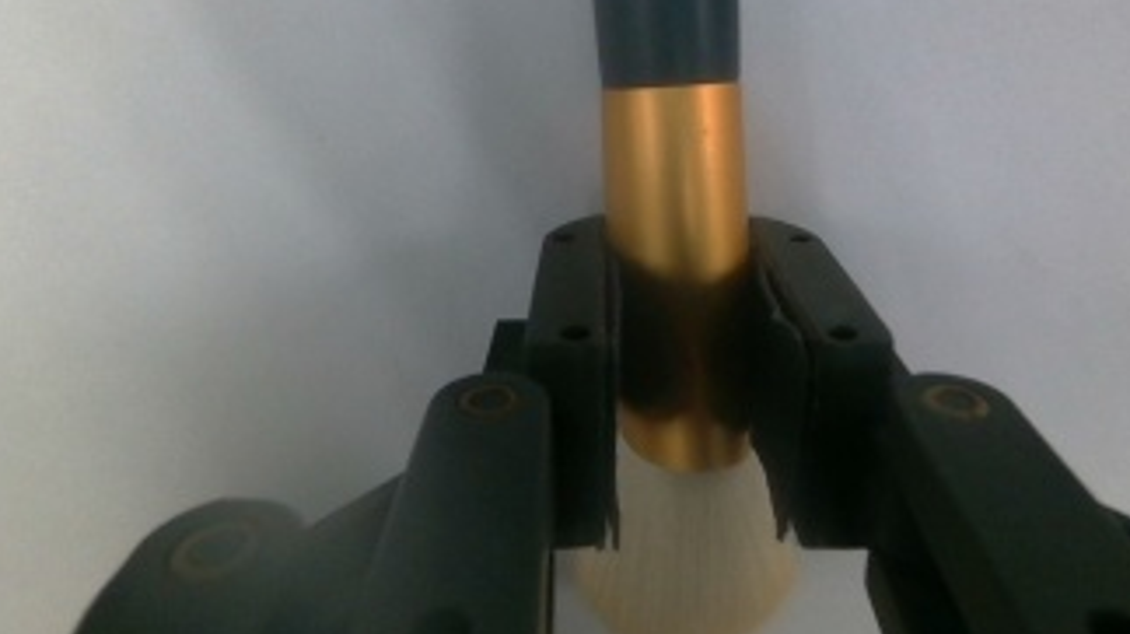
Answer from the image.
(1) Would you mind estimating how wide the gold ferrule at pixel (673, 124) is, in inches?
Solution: 0.5
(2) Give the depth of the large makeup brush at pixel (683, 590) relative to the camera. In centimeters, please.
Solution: 7.8
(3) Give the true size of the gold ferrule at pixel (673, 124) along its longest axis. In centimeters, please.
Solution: 3.8
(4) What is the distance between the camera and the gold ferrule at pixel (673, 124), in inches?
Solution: 2.9
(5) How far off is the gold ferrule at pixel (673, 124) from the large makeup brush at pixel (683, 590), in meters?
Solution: 0.047
